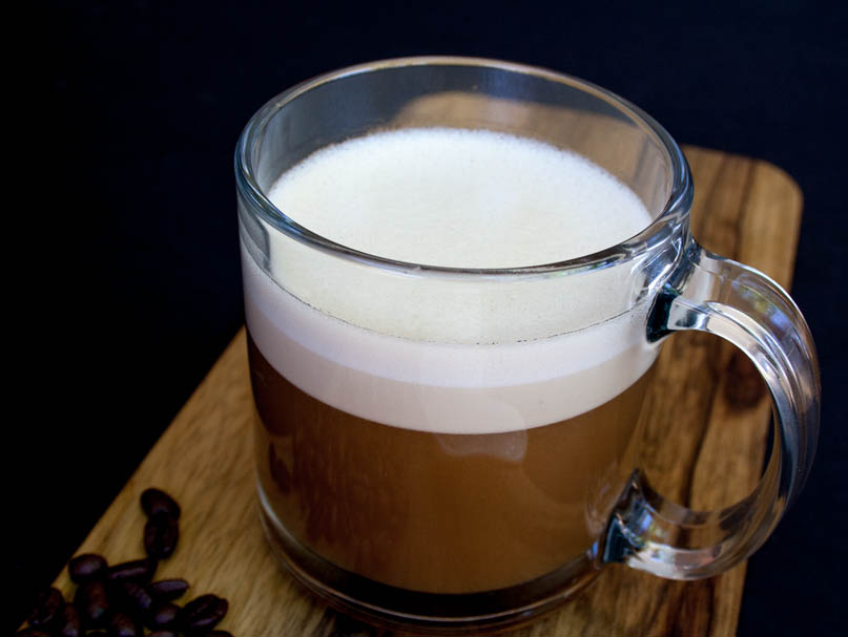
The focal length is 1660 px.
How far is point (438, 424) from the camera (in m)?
0.315
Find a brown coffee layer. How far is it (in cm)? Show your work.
Location: (437, 490)
Endpoints: (261, 474), (614, 500)
Span in the image = √((614 - 261)² + (500 - 474)²) = 354 px
Physical span ≈ 7.2 cm
Distance from the camera = focal length · physical span / span in the image = 1660 · 7.2 / 354 = 33.8 cm
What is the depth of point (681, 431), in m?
0.422
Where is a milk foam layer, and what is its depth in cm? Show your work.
Location: (406, 309)
Endpoints: (245, 268), (642, 315)
Span in the image = √((642 - 245)² + (315 - 268)²) = 400 px
Physical span ≈ 7.5 cm
Distance from the camera = focal length · physical span / span in the image = 1660 · 7.5 / 400 = 31.1 cm
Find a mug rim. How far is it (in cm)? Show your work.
Location: (562, 267)
Endpoints: (238, 156), (691, 191)
Span in the image = √((691 - 238)² + (191 - 156)²) = 454 px
Physical span ≈ 8.8 cm
Distance from the camera = focal length · physical span / span in the image = 1660 · 8.8 / 454 = 32.2 cm
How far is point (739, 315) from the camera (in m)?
0.318
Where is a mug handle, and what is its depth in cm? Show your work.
Location: (792, 402)
Endpoints: (691, 578), (761, 273)
Span in the image = √((761 - 691)² + (578 - 273)²) = 313 px
Physical span ≈ 6.1 cm
Distance from the camera = focal length · physical span / span in the image = 1660 · 6.1 / 313 = 32.4 cm
